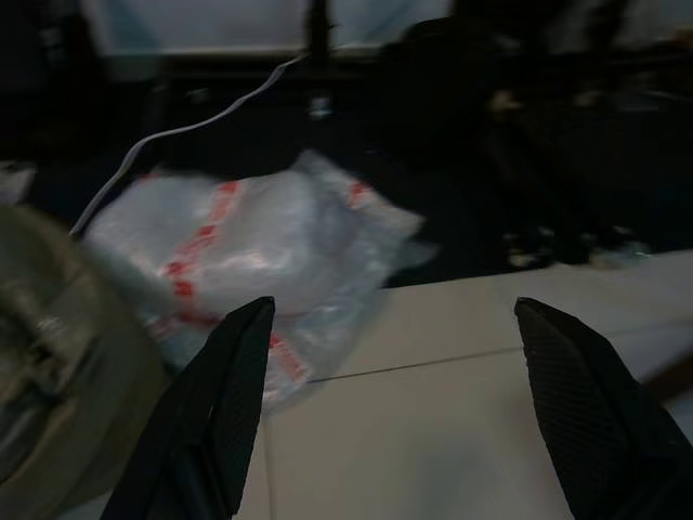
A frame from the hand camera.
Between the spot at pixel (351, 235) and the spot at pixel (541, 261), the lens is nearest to the spot at pixel (351, 235).
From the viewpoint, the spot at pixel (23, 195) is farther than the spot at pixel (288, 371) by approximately 302 mm.
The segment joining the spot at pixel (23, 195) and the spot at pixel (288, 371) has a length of 843 mm.
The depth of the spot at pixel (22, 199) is 1077 mm.
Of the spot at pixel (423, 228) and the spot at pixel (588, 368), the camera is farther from the spot at pixel (423, 228).
